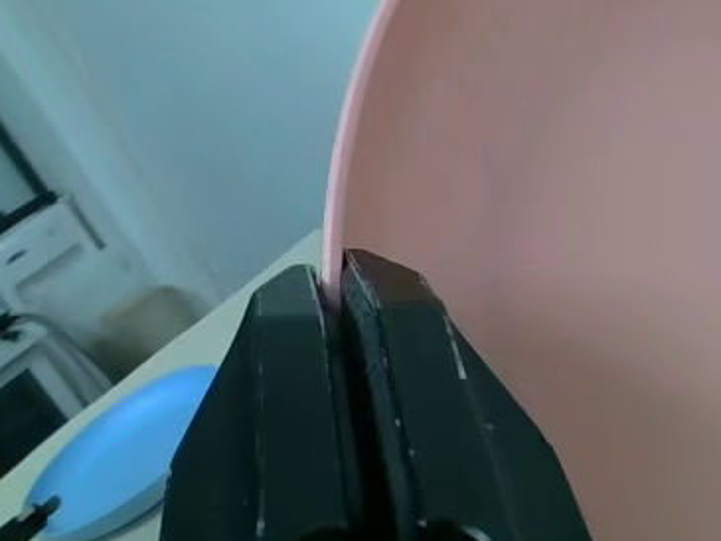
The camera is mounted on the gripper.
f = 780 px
So how far away from us is the surface at (151, 423) in this picture?
A) 68 centimetres
B) 43 centimetres
A
Please identify which of the surface at (571, 77) and the surface at (370, 137) is nearest the camera.
A) the surface at (571, 77)
B) the surface at (370, 137)
B
Measure how far the surface at (151, 423) and the surface at (571, 77) are from each other.
A) 177 centimetres
B) 61 centimetres
C) 104 centimetres
B
What depth does the camera see the surface at (463, 99) at?
A) 17 centimetres
B) 12 centimetres
B
What distance separates the surface at (340, 360) from the camera?
A) 16 centimetres
B) 59 centimetres
C) 30 centimetres
D) 8 centimetres
D
Could you estimate how far the surface at (279, 316) is from the camera?
A) 16 centimetres
B) 8 centimetres
B
